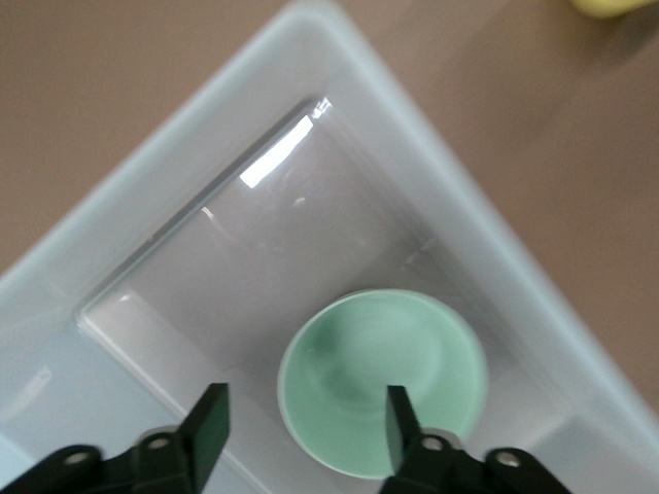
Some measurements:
[request] Estimate the distance that separates point column 23, row 174 and point column 323, row 418. In centimeters, please.
[reply] About 25.4 centimetres, straight-line.
[request] Camera distance of point column 23, row 174? In centimeters, please.
[reply] 25.2 centimetres.
[request] At what distance from the camera does point column 291, row 151 appear? In centimeters, please.
[reply] Roughly 25.4 centimetres.
[request] depth from camera for point column 129, row 138
In centimeters, please.
[reply] Close to 25.0 centimetres.
[request] Next, the distance between point column 153, row 426 and point column 129, row 138. In centimeters, please.
[reply] Roughly 20.3 centimetres in a straight line.
[request] 20 centimetres: is point column 291, row 409 farther than that from the camera? Write 1 for yes and 0 for no.
[reply] 1
[request] Can you tell how far point column 585, row 53 is from the camera? In centimeters, please.
[reply] 24.8 centimetres.
